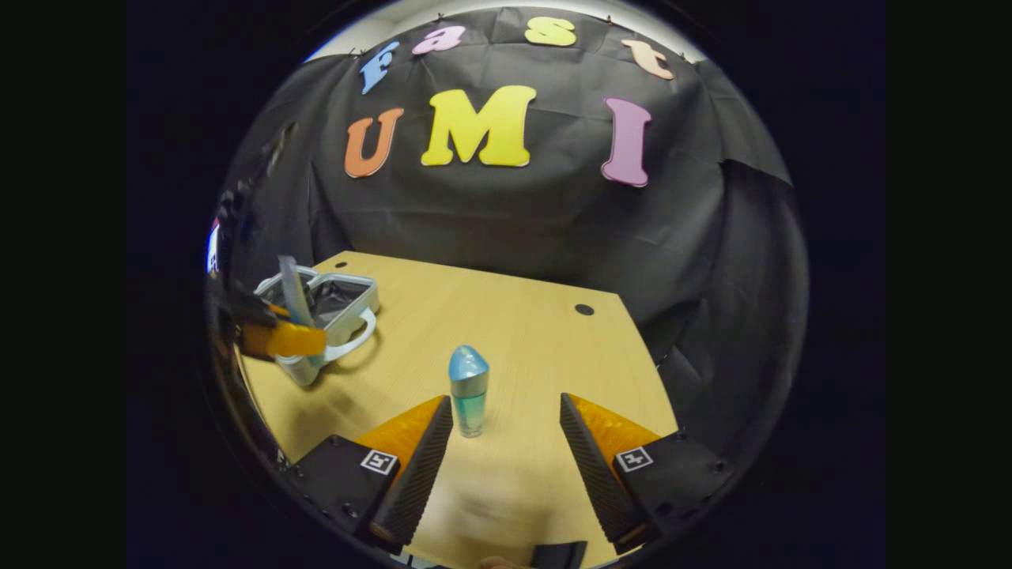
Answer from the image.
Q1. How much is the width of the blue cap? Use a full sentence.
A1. The blue cap is approximately 0.037 metres in width.

